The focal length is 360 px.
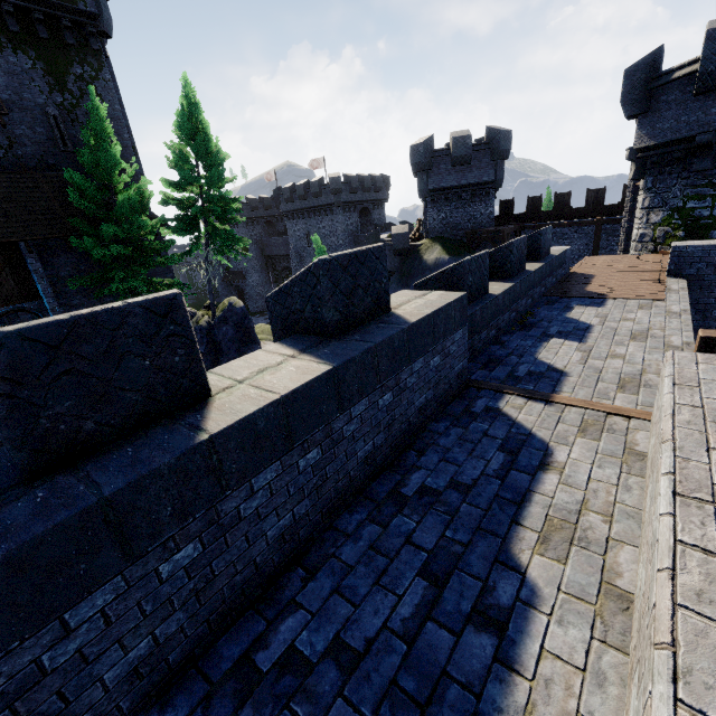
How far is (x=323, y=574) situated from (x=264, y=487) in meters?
1.05

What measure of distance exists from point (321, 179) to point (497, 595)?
45.9 meters

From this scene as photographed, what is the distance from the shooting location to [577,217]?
1022 inches

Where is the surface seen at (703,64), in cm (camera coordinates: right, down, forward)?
(1196, -1018, 1241)

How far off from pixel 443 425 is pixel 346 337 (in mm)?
2143

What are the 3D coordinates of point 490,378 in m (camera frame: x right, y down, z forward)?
(2.46, 0.38, 6.66)

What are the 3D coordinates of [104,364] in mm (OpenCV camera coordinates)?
(-1840, 45, 2600)

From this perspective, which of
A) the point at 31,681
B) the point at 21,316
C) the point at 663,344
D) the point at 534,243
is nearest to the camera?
the point at 31,681

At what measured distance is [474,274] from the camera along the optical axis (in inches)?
300

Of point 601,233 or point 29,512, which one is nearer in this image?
point 29,512

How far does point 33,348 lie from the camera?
2.28 metres

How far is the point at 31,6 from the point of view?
18.1m

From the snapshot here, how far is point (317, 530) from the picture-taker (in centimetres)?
378

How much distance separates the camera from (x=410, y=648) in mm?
2732

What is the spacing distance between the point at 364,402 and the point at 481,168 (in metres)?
27.4

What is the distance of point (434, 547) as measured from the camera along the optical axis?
3.51 m

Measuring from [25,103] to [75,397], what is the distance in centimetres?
2636

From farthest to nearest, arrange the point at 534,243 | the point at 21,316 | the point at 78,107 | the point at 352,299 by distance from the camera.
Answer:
1. the point at 21,316
2. the point at 78,107
3. the point at 534,243
4. the point at 352,299

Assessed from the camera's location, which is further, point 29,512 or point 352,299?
point 352,299

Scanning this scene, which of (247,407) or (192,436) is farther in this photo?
(247,407)

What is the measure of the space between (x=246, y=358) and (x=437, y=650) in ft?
10.6

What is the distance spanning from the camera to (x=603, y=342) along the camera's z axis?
7.54m

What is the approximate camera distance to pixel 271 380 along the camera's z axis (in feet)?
11.3
